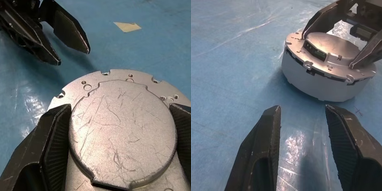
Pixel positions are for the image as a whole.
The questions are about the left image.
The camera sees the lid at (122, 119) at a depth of 9.4 centimetres.
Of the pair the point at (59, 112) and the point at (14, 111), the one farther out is the point at (14, 111).
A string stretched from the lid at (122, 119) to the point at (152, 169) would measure 2.7 centimetres.
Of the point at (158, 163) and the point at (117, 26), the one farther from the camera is the point at (117, 26).
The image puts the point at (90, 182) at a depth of 7.8 centimetres.
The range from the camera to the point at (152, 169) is 7.8 centimetres.
